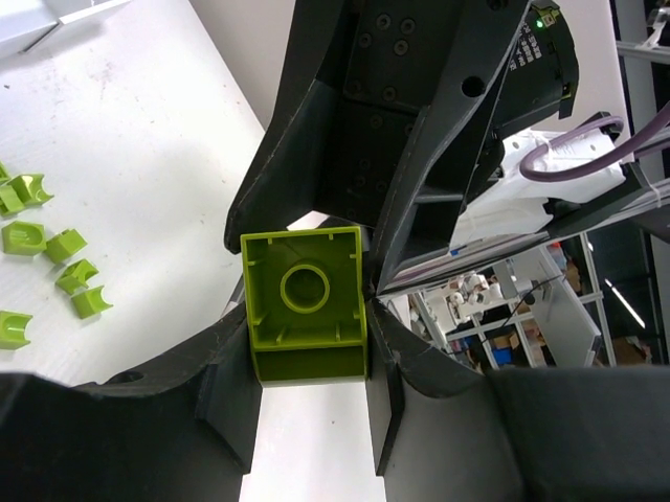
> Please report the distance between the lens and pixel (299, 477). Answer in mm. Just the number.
414
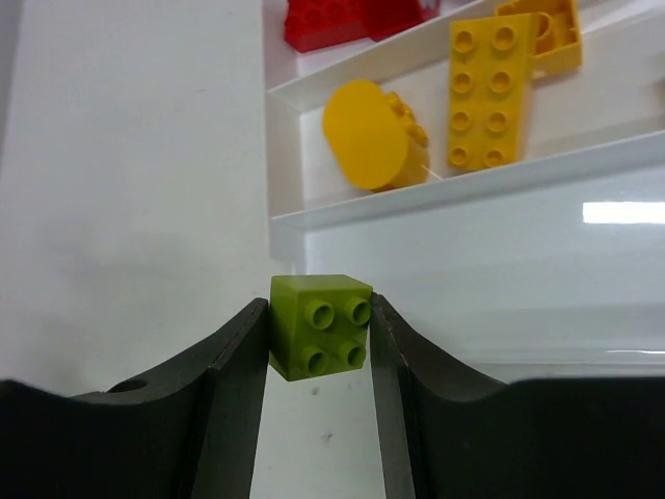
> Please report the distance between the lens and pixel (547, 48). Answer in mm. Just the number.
178
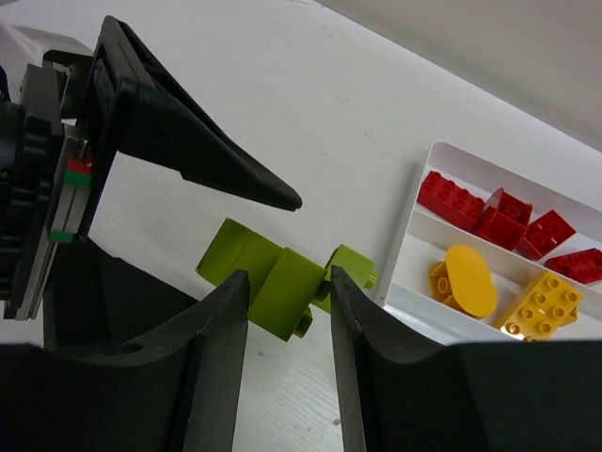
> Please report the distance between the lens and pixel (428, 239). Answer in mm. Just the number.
349
